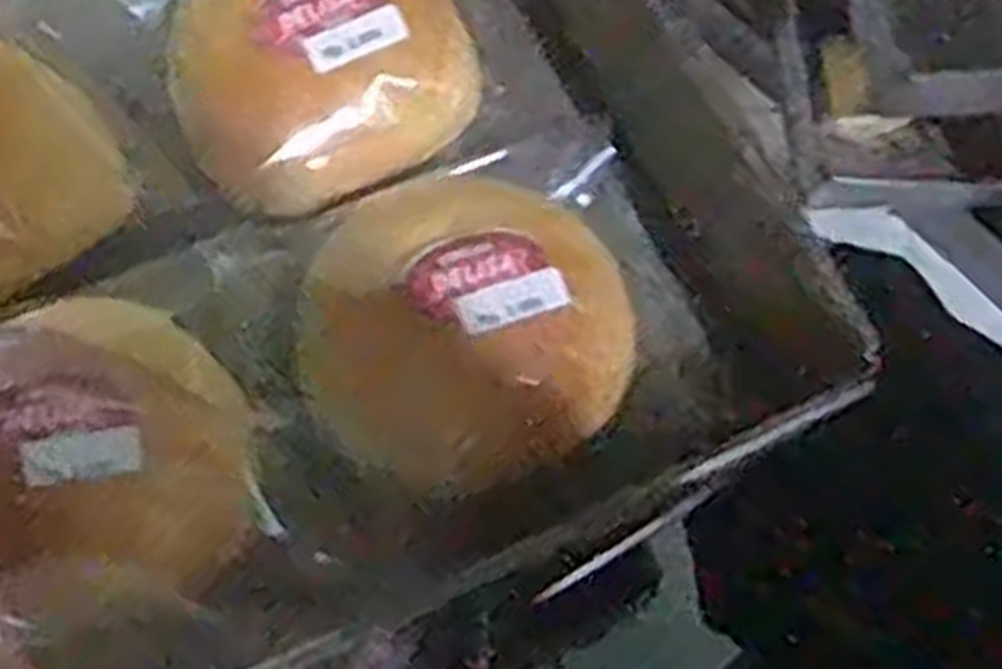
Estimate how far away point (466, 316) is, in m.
0.35
